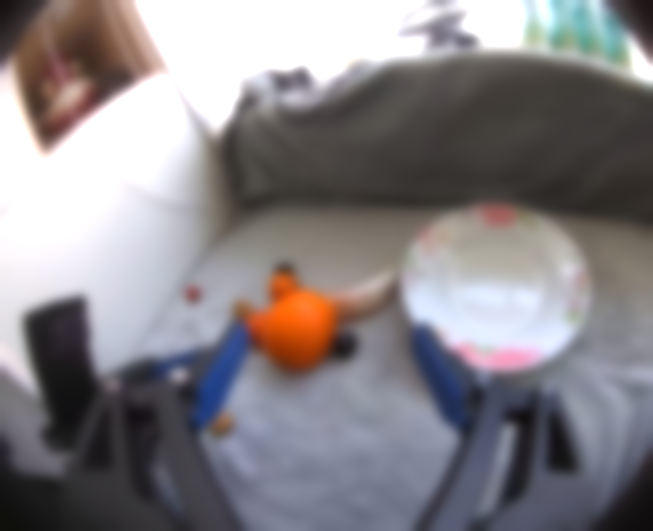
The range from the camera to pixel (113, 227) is 32 centimeters.
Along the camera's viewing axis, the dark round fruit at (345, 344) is 21 centimeters out.
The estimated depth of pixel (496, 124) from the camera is 19 centimeters.
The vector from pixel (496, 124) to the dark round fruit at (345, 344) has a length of 27 centimeters.
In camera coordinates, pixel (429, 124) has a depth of 23 centimeters.
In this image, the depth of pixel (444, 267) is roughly 23 centimeters.
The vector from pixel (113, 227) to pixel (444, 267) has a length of 50 centimeters.
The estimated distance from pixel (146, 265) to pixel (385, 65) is 49 centimeters.
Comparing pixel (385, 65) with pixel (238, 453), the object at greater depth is pixel (385, 65).
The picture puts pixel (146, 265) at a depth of 38 centimeters.
